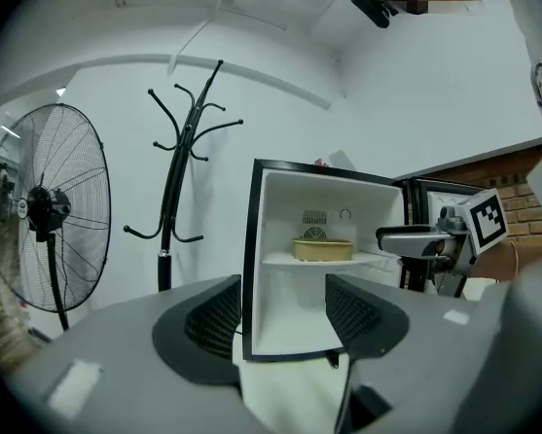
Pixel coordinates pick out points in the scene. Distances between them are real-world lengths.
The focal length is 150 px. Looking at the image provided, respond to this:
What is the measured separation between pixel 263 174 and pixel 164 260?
439 millimetres

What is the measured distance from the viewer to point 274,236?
0.49 metres

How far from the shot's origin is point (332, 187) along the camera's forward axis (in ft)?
1.18

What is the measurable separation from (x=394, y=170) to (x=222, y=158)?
1.00 m

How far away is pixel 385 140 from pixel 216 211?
3.646ft

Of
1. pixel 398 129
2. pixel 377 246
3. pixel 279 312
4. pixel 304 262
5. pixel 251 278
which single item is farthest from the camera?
pixel 398 129

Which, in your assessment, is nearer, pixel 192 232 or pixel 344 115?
pixel 192 232

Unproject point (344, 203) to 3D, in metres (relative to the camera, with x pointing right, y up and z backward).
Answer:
(0.276, 0.048, -0.507)

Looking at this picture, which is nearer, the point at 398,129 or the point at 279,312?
the point at 279,312

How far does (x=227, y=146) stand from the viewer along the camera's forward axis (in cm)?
73.1

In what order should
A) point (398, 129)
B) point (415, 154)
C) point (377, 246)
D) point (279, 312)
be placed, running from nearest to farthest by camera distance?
point (377, 246)
point (279, 312)
point (415, 154)
point (398, 129)

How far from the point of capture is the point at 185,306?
0.186 ft

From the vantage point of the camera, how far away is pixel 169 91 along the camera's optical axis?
0.61 meters

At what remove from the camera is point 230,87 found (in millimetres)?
748

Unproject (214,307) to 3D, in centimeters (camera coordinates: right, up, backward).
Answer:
(-3.0, -4.7, -6.9)

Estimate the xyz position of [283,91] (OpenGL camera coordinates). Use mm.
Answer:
(77, 936, -883)

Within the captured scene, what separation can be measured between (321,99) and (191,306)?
1.41 metres

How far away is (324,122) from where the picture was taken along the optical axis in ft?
3.21

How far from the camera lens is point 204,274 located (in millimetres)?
660

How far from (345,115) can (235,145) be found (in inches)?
37.60

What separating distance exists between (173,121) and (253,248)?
0.54 m

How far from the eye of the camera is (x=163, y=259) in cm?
43.8

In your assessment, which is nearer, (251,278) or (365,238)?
(251,278)
